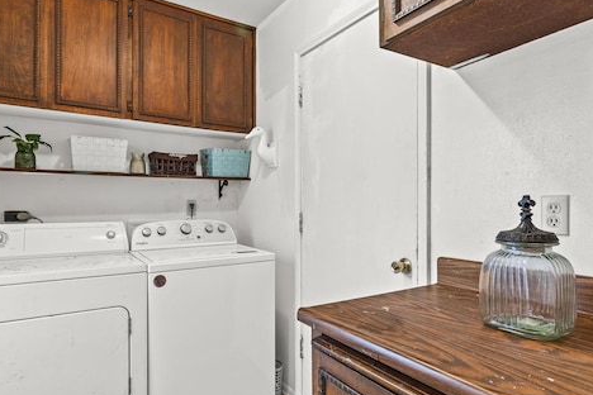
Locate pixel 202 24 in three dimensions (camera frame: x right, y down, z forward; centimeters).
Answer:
(-62, -113, 249)

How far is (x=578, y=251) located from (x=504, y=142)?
390 mm

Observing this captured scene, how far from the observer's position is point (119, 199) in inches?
95.3

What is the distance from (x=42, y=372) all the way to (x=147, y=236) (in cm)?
86

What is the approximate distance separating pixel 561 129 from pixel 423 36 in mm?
475

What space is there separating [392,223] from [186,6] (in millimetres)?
1903

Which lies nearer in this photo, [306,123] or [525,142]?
[525,142]

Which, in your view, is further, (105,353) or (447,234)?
(105,353)

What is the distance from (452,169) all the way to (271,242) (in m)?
1.37

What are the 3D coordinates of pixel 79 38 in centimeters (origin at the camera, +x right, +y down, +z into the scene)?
(-119, -87, 206)

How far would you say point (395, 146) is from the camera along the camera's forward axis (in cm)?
163

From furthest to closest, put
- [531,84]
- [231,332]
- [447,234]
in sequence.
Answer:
[231,332] > [447,234] > [531,84]

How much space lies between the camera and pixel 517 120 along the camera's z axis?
119 centimetres

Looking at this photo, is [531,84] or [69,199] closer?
[531,84]

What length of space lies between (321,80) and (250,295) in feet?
4.14

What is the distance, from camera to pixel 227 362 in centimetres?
199

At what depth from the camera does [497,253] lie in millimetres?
918

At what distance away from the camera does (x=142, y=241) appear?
2174 mm

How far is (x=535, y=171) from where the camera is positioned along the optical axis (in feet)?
3.73

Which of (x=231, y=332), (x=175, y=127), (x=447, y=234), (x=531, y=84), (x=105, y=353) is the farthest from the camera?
(x=175, y=127)

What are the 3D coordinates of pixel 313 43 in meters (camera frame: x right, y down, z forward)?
(0.09, -0.85, 2.12)

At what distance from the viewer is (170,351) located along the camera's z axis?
71.9 inches

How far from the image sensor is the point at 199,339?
1908mm
